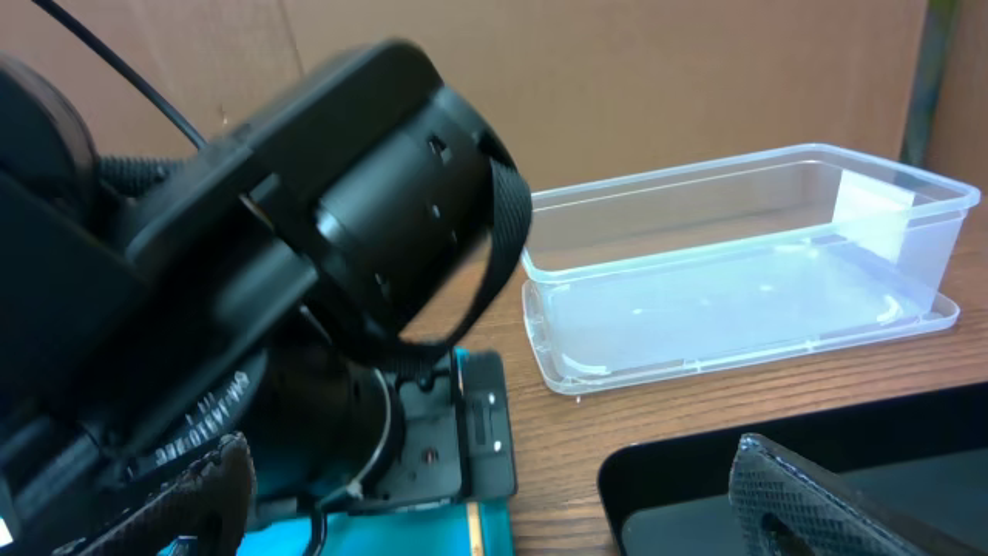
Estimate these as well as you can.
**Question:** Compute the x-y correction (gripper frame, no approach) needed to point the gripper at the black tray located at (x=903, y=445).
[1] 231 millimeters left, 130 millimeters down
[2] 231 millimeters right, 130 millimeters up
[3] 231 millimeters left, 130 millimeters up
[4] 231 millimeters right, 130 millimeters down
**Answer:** 4

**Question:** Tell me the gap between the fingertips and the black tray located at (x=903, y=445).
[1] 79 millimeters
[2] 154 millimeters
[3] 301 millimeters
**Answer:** 3

